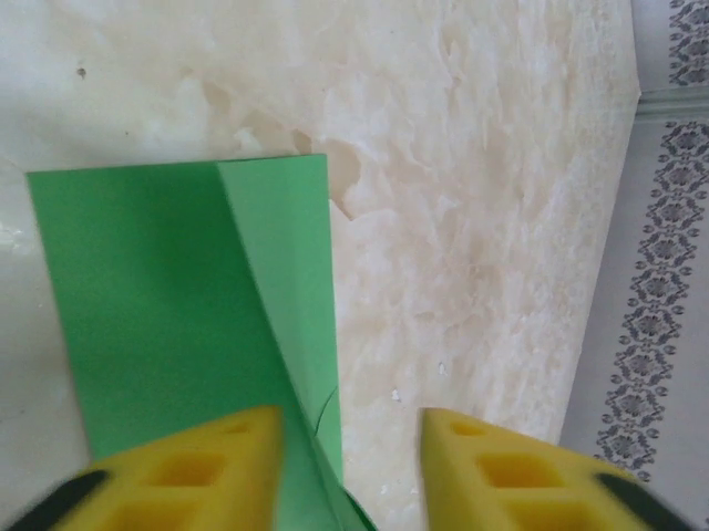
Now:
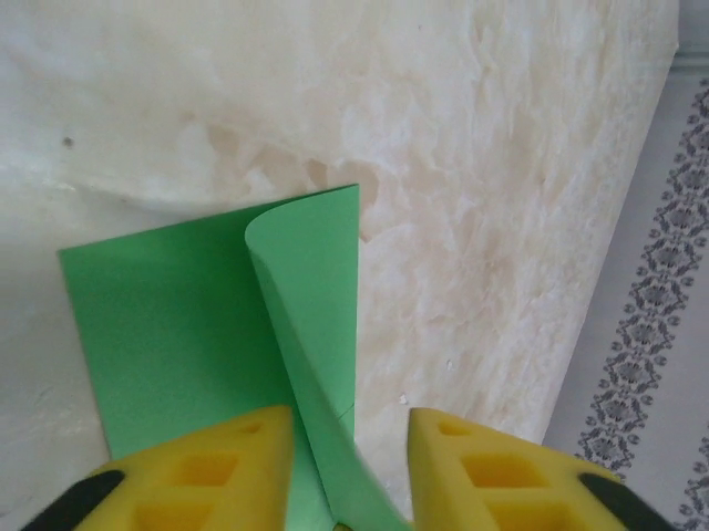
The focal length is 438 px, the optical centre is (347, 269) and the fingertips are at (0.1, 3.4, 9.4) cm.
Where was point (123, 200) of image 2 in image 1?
[127, 133]
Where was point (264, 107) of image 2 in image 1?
[253, 75]
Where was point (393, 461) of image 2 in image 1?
[389, 462]
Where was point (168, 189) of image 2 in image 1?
[167, 132]
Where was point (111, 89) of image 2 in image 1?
[122, 33]
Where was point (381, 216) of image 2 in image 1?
[364, 197]
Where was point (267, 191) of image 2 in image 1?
[256, 151]
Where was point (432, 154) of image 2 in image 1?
[410, 148]
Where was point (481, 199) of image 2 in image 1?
[461, 201]
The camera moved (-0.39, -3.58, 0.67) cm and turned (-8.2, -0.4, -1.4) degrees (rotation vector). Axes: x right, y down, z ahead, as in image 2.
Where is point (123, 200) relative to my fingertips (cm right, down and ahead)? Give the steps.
In image 1: (127, 133)
Lens distortion: small
Without the rotation = (127, 133) rotated by (8.2, 0.4, 1.4) degrees = (122, 55)
Disparity in y = 55 - 200 = -145 px
Pixels from centre = 55 - 269 = -214 px
Depth = (focal length * move down - pixels from centre * move ahead) / disparity = (438 * (-3.58) - (-214) * 0.67) / (-145) = (-1568.04 - (-143.38)) / (-145) = -1424.66 / (-145) = 9.8 cm
Right of the camera = (x - centre x) * depth / focal length = (123 - 347) * 9.8 / 438 = -5.0 cm
Down from the camera = (y - centre y) * depth / focal length = (200 - 269) * 9.8 / 438 = -1.5 cm
From the fingertips = (right, down, depth) - fingertips = (-5.0, -1.5, 9.8) - (0.1, 3.4, 9.4) = (-5.1, -4.9, 0.4) cm
Between the fingers? no
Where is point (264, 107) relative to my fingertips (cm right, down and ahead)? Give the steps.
In image 1: (253, 75)
Lens distortion: small
Without the rotation = (253, 75) rotated by (8.2, 0.4, 1.4) degrees = (255, -8)
Disparity in y = -8 - 107 = -115 px
Pixels from centre = -8 - 269 = -277 px
Depth = (focal length * move down - pixels from centre * move ahead) / disparity = (438 * (-3.58) - (-277) * 0.67) / (-115) = (-1568.04 - (-185.59)) / (-115) = -1382.45 / (-115) = 12.0 cm
Right of the camera = (x - centre x) * depth / focal length = (264 - 347) * 12.0 / 438 = -2.3 cm
Down from the camera = (y - centre y) * depth / focal length = (107 - 269) * 12.0 / 438 = -4.4 cm
From the fingertips = (right, down, depth) - fingertips = (-2.3, -4.4, 12.0) - (0.1, 3.4, 9.4) = (-2.4, -7.8, 2.6) cm
Between the fingers? no
